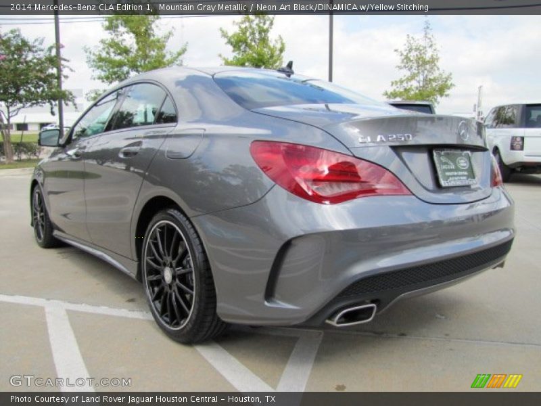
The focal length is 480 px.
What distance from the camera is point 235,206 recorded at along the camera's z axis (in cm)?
229

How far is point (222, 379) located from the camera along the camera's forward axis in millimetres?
2393

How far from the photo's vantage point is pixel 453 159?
254cm

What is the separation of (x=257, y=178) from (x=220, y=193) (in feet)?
0.80

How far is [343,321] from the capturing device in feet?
7.25

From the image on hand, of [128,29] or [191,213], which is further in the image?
[128,29]

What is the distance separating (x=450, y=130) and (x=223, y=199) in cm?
124

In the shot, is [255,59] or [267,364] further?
[255,59]

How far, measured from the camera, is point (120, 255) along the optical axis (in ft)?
11.0

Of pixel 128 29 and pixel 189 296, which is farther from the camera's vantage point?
pixel 128 29

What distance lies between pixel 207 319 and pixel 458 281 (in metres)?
1.33

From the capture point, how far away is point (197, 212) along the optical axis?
2.48 meters

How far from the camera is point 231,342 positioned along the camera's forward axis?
281 cm

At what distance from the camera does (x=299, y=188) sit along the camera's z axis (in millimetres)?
2123

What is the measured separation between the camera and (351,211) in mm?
2113

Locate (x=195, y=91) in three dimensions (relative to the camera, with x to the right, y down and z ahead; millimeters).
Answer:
(-453, -668, 2906)

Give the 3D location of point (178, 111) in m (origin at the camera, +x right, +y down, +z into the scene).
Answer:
(-0.56, -0.55, 2.93)

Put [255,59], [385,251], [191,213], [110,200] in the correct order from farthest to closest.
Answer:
[255,59] → [110,200] → [191,213] → [385,251]

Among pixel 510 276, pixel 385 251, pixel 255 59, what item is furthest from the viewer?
pixel 255 59

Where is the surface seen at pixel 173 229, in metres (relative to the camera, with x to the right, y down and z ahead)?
(-0.55, 0.15, 2.75)

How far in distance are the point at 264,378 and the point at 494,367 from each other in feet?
3.90

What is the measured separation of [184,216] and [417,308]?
5.81ft

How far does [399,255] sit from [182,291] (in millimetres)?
1231
